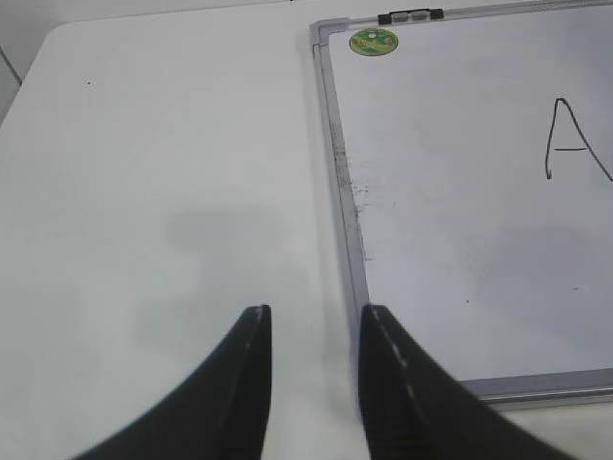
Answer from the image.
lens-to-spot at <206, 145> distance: 46.3 centimetres
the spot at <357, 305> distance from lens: 34.5 centimetres
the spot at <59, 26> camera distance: 62.1 centimetres
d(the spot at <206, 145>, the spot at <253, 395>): 40.0 centimetres
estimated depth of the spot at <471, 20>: 55.3 centimetres
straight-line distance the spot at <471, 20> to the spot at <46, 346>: 54.0 centimetres
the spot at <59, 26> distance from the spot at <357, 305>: 55.5 centimetres
